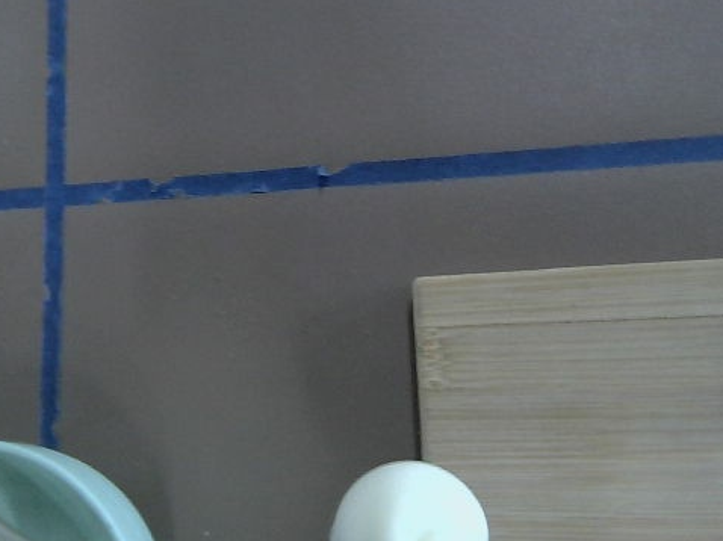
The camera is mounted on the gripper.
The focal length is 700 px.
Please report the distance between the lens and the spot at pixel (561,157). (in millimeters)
around 282 mm
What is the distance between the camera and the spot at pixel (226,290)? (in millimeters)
around 303 mm
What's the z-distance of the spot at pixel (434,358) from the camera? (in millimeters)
around 268 mm
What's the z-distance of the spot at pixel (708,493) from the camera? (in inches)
around 9.7 in
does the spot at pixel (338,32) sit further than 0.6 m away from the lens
no
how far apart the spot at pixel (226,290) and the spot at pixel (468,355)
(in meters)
around 0.108 m
